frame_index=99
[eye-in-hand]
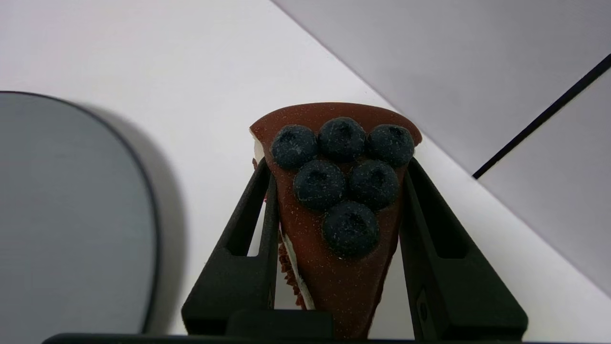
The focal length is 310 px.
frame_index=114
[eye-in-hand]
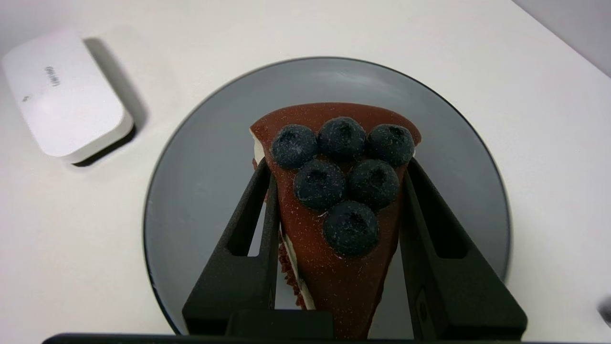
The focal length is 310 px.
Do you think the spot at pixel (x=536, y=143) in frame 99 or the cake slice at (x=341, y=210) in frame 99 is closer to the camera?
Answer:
The cake slice at (x=341, y=210) in frame 99.
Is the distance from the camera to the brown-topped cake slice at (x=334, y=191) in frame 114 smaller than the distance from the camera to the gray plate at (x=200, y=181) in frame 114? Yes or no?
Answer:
Yes.
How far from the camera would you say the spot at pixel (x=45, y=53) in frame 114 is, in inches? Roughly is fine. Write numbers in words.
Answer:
Ten inches.
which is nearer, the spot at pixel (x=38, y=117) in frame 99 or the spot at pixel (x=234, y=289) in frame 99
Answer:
The spot at pixel (x=234, y=289) in frame 99.
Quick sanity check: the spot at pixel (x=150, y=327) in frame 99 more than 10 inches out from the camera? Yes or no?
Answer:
No.
